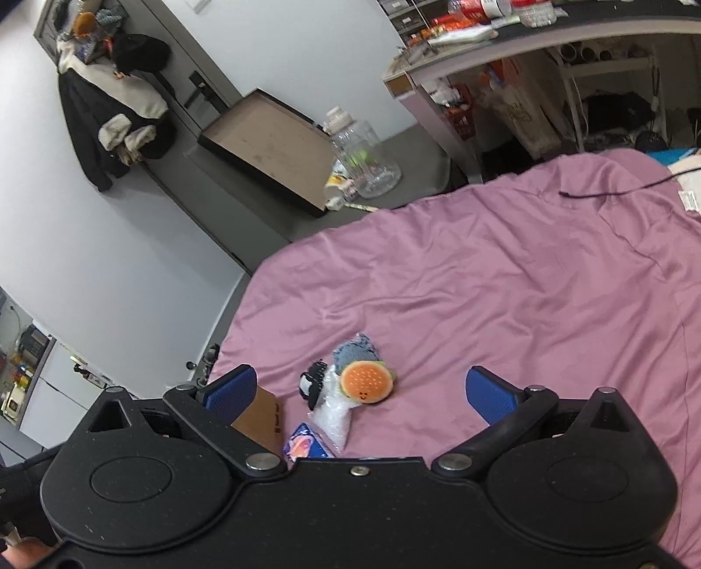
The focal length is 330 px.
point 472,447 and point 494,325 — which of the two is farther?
point 494,325

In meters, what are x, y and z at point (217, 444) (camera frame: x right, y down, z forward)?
(-0.030, 0.034, 0.060)

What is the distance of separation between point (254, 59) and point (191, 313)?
1.187 m

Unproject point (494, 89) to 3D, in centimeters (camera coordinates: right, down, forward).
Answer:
(32.3, -47.4, 62.6)

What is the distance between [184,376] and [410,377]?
1396 millimetres

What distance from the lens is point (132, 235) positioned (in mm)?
1241

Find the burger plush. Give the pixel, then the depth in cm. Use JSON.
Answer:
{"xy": [367, 383], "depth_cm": 34.6}

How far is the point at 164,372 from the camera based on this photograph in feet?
4.272

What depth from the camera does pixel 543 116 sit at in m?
0.604

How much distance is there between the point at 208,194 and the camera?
4.483ft

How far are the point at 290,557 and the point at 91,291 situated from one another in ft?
5.025

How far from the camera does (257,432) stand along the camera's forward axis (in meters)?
0.368

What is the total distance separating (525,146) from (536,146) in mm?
32

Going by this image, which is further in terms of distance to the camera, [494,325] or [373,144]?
[373,144]

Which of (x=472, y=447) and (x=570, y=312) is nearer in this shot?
(x=472, y=447)

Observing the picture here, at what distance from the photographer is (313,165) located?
0.907m

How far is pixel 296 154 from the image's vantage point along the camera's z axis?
2.886 ft

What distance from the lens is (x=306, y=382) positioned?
0.415 meters
